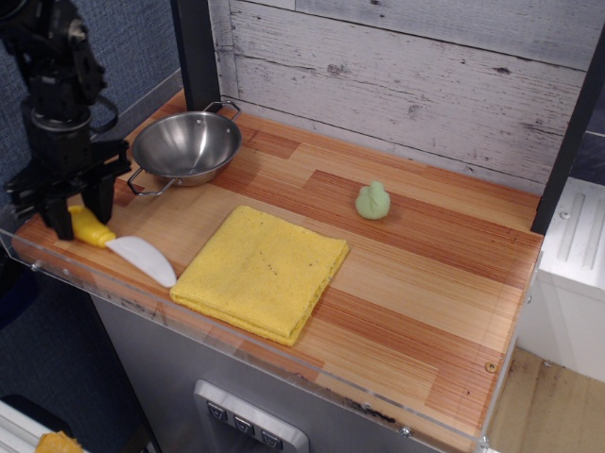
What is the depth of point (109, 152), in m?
0.46
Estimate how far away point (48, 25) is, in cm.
33.7
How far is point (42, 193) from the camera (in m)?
0.43
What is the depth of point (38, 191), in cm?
43.6
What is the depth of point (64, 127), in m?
0.40
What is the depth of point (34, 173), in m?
0.43
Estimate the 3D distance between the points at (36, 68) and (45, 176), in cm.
8.1
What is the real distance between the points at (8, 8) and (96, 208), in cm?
22.0
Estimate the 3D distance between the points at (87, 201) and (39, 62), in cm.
13.4
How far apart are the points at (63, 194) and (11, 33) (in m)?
0.15
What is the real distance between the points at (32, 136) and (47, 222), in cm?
7.5
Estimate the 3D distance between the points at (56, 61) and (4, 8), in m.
0.12
